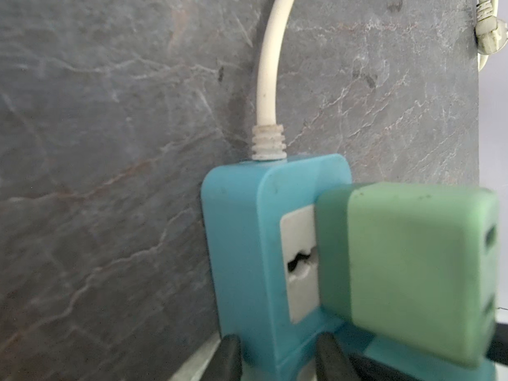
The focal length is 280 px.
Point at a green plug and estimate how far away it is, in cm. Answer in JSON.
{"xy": [406, 240], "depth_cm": 7.2}
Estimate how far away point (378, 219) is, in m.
0.076
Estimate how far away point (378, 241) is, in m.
0.077
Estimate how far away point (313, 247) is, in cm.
9.3
